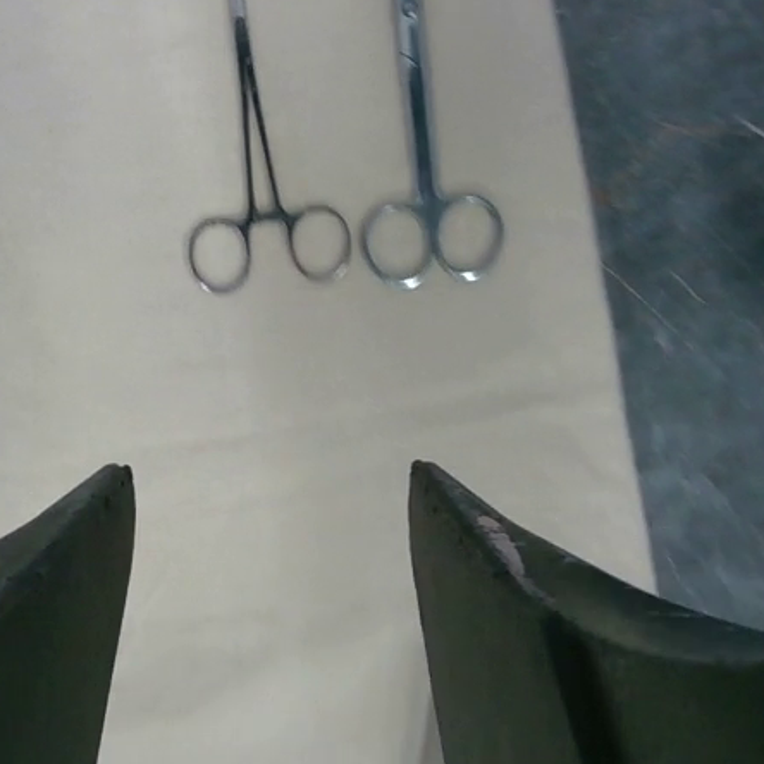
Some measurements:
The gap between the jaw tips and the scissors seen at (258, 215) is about 15.8 centimeters.
